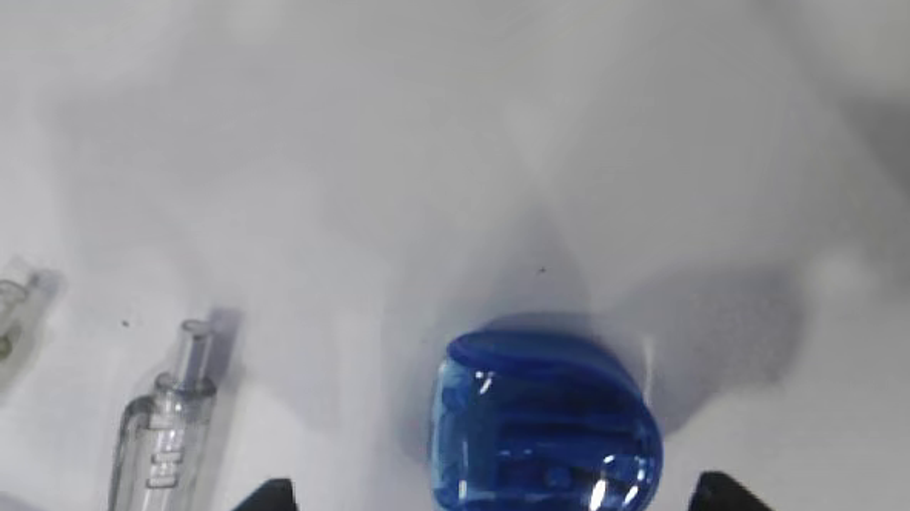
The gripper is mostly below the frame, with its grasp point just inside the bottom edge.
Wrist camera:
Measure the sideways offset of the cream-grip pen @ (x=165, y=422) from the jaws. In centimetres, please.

5.8 centimetres left

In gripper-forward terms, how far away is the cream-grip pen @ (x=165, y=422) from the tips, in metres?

Approximately 0.022 metres

